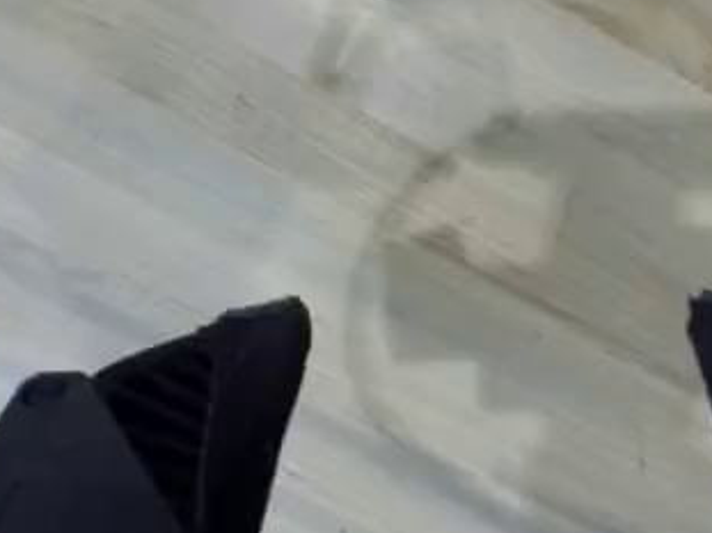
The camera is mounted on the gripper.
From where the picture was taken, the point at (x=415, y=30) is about 16.1 inches away.
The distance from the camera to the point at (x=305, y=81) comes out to 16.5 inches.
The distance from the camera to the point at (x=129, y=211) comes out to 17.4 inches.
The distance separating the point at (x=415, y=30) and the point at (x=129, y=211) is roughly 6.6 inches.
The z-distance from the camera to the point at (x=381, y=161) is 16.5 inches.
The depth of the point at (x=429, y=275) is 16.7 inches.
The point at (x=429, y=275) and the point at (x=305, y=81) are 4.5 inches apart.
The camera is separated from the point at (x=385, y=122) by 16.4 inches.
